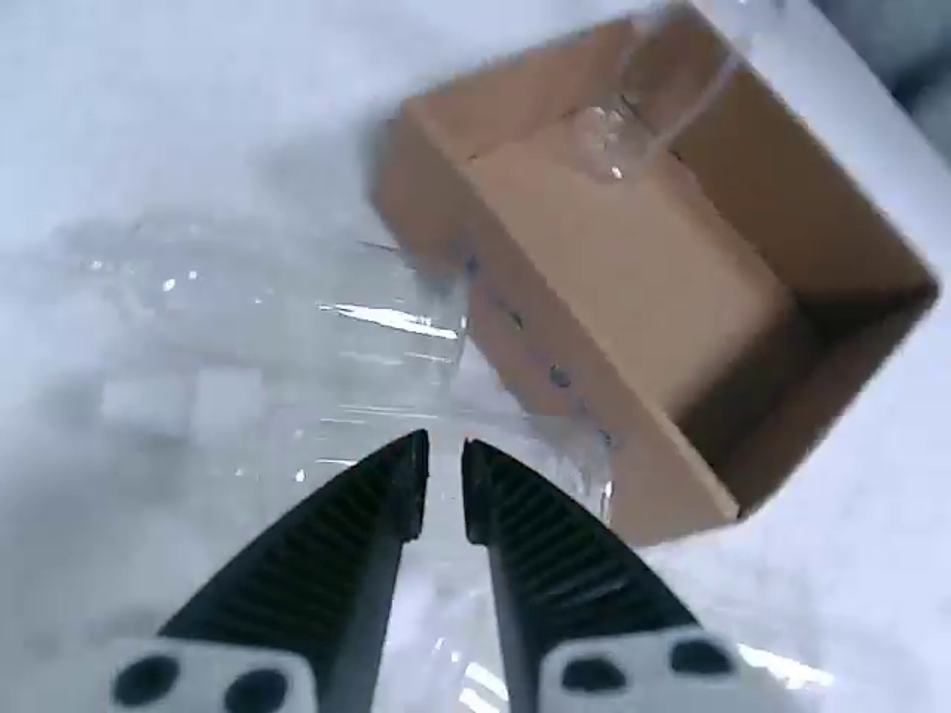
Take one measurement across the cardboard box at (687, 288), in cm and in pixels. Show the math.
True size ~ 17.3 cm
Edge pixels: (512, 56), (810, 450)
Apparent size = sqrt((810 - 512)**2 + (450 - 56)**2) = 494 px
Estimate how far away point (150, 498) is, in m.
0.20
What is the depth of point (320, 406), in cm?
22.7
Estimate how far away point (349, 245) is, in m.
0.25
